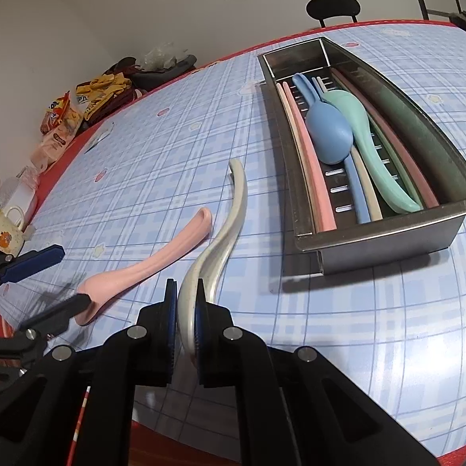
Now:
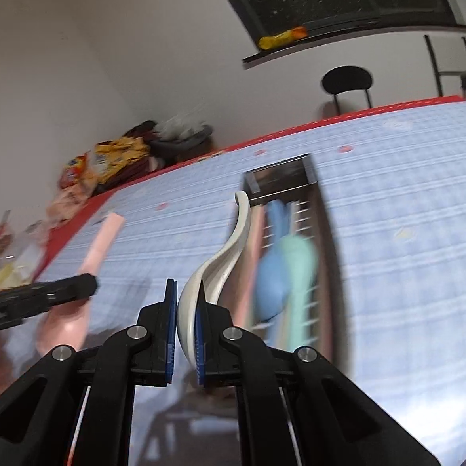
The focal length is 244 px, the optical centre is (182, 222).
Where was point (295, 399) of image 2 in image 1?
on the gripper
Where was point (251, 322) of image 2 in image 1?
[319, 171]
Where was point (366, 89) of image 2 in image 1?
[353, 16]
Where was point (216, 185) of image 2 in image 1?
[221, 82]
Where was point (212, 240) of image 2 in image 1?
[233, 119]
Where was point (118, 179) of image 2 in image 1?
[103, 113]
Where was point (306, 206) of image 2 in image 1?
[330, 80]
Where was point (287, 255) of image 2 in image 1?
[337, 102]
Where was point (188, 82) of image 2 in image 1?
[166, 16]
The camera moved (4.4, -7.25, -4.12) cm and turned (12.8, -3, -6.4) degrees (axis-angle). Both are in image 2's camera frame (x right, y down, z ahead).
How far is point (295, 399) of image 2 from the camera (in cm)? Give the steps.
In image 1: it moves with the camera, so can't triangulate
Depth by eye ~ 5.3 cm
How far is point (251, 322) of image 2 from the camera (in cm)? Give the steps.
In image 1: (319, 171)
Lens distortion: too large to triangulate
Depth by eye ~ 17.9 cm
